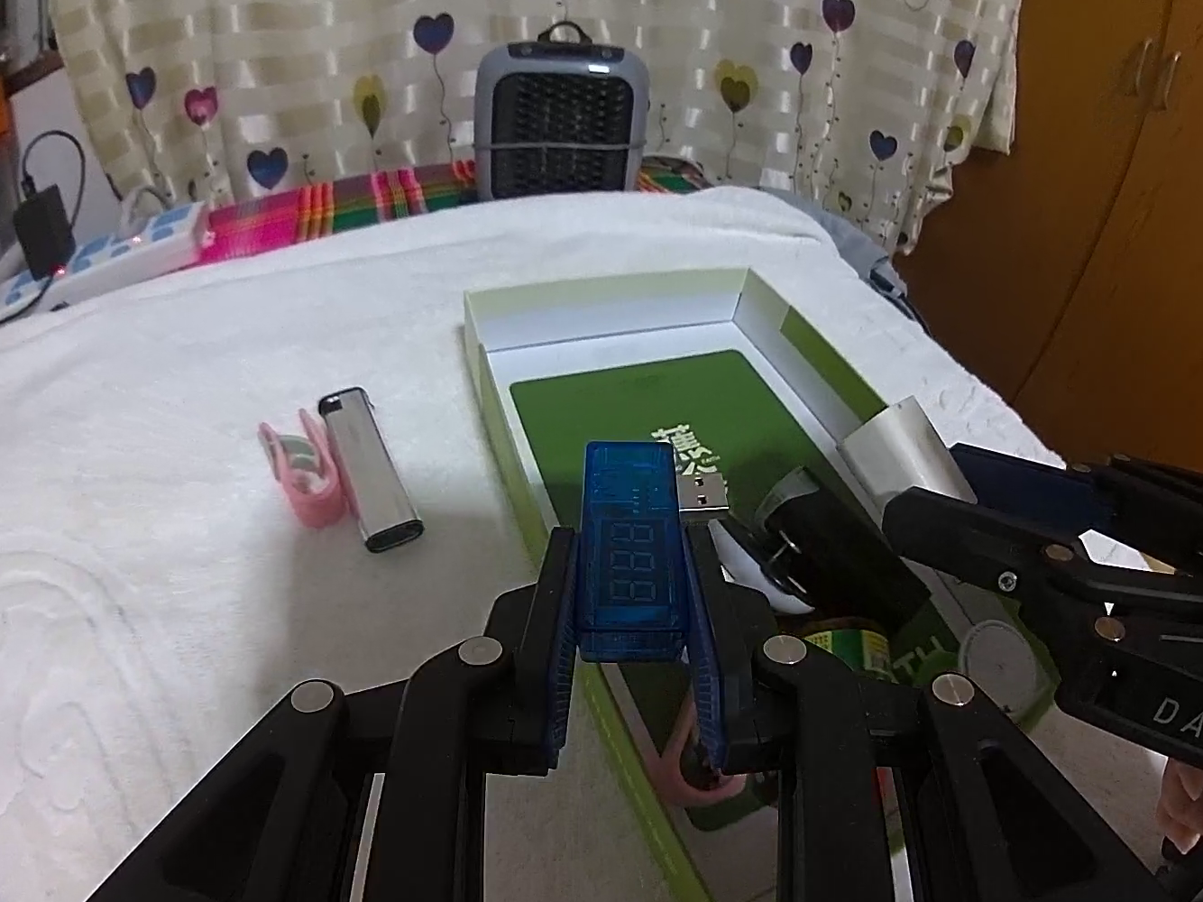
**Question:** what is distance between the metal lighter at x=367, y=472 and the green cardboard box at x=608, y=299
**Answer:** About 0.132 metres.

**Question:** Quick one: is the translucent blue USB tester at x=631, y=544 under 0.01 metres wide?
**Answer:** No.

